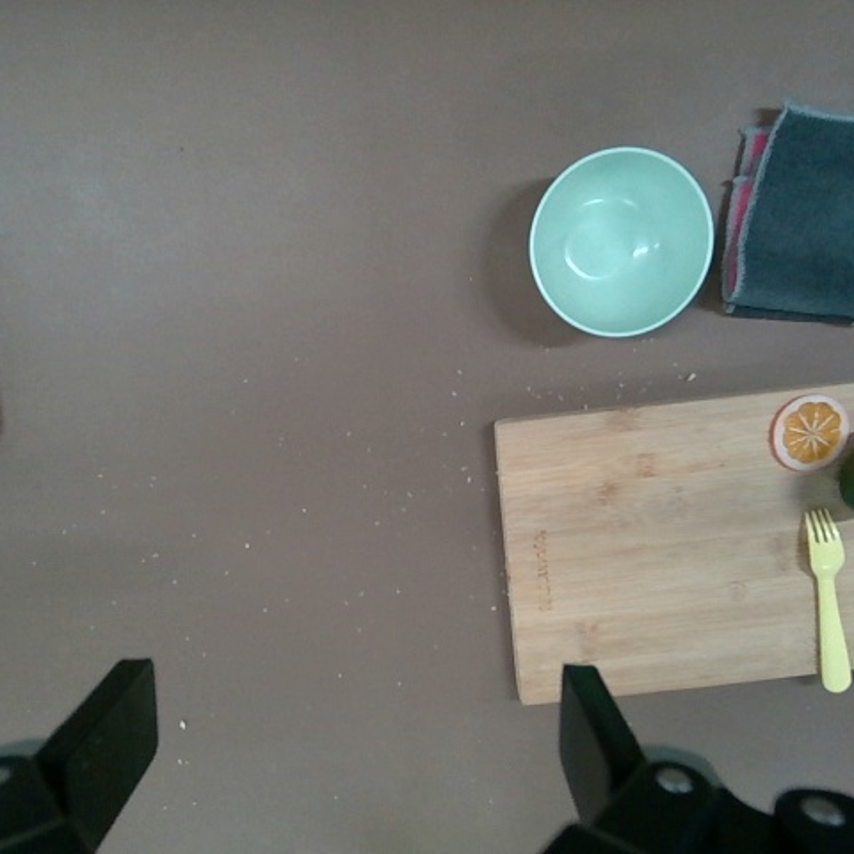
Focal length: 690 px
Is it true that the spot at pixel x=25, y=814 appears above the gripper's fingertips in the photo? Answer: no
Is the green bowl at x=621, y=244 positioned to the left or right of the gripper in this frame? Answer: right
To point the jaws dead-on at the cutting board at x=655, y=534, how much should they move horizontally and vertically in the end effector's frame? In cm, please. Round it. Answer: 20 to the right; 6 down
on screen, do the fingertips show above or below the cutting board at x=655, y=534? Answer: below
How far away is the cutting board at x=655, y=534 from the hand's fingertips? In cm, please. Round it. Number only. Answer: 41
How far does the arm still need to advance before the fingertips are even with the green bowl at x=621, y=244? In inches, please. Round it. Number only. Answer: 13
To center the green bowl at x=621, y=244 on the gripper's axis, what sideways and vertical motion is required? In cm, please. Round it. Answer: 16 to the right; 15 up
